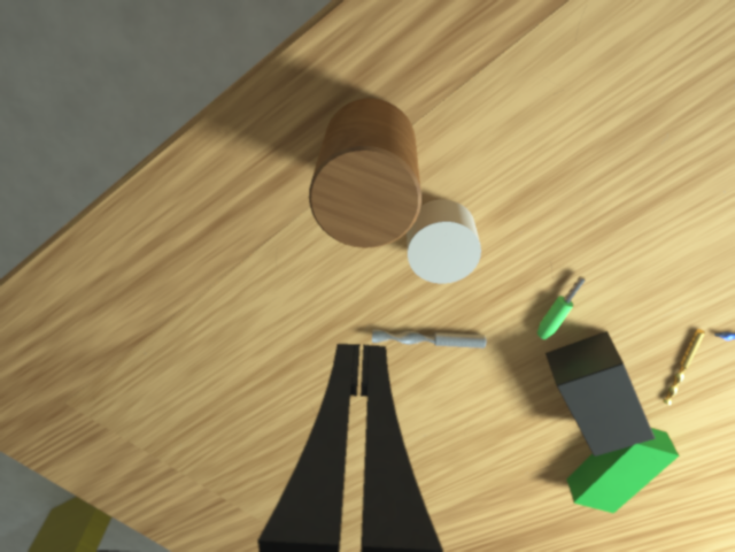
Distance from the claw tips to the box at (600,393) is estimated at 0.20 m.
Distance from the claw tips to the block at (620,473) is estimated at 0.29 m.
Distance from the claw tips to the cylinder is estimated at 0.07 m.
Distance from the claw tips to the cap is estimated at 0.10 m.
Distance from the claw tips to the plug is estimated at 0.17 m.
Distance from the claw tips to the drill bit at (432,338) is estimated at 0.15 m.
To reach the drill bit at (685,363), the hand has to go right.
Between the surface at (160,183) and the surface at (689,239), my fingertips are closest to the surface at (160,183).
